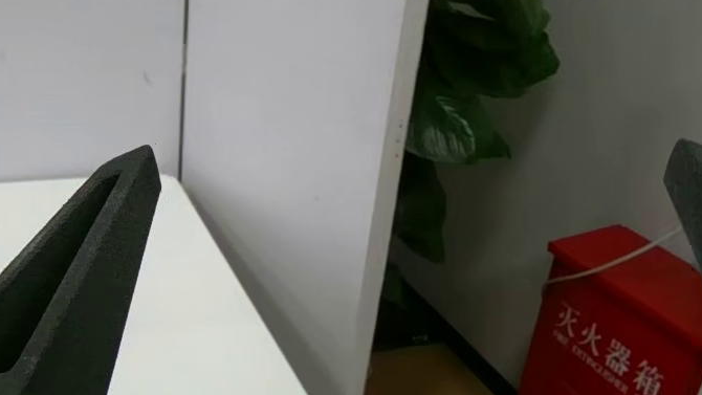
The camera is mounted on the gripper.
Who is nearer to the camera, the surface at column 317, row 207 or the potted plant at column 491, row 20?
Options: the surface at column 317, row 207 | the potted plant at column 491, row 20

the surface at column 317, row 207

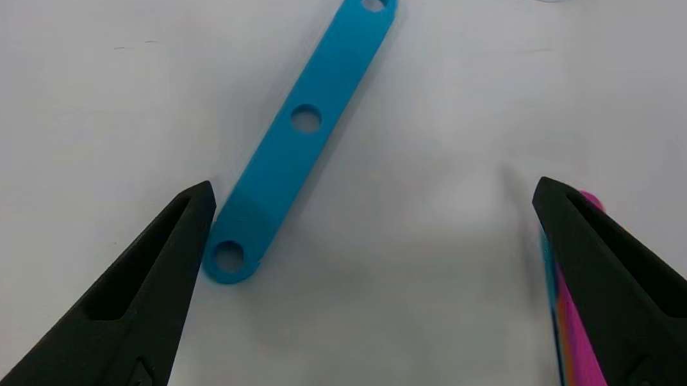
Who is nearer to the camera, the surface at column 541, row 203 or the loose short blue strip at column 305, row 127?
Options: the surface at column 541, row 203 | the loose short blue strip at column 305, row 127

the surface at column 541, row 203

